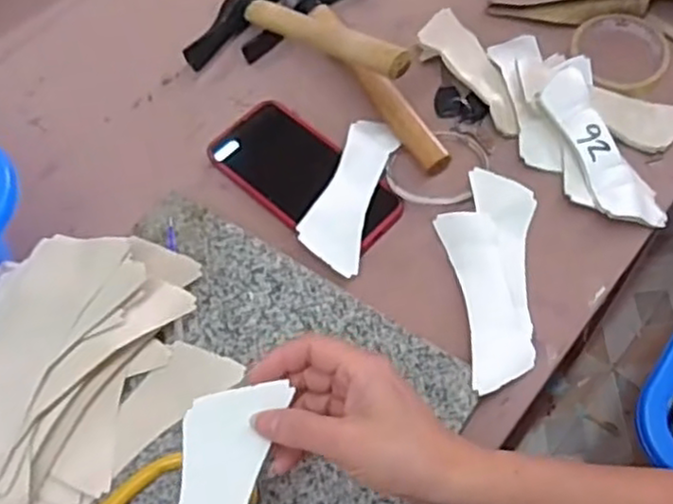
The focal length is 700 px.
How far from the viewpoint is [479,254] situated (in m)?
0.543

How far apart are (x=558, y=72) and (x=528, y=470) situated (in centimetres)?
36.1

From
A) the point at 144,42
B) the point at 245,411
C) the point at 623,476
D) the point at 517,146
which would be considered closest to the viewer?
the point at 623,476

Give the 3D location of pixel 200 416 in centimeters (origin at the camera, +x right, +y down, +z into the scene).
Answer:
(-7.4, 9.2, 40.3)

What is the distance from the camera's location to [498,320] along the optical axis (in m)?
0.515

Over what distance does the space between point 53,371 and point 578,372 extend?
3.013ft

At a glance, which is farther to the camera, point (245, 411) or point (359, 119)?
point (359, 119)

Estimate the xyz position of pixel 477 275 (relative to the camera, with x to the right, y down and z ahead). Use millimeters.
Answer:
(111, 19, 534)

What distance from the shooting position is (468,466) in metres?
0.365

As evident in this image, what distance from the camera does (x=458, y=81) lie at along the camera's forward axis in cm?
62.5

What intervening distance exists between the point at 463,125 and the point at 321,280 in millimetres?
195

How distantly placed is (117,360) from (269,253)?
5.15 inches

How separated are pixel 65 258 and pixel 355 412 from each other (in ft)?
0.732

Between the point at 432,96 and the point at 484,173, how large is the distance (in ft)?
0.338

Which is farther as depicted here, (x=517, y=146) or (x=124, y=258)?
(x=517, y=146)

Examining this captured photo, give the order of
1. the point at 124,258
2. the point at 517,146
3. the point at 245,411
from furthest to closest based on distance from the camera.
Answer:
the point at 517,146, the point at 124,258, the point at 245,411

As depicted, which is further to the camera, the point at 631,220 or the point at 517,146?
the point at 517,146

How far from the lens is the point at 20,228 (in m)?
0.604

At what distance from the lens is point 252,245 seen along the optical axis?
55.6 cm

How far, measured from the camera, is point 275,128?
62.7cm

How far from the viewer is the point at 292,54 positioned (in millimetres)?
655

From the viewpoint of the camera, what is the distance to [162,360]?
0.517 meters

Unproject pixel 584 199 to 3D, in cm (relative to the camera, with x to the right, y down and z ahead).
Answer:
(20.2, -4.4, 54.3)
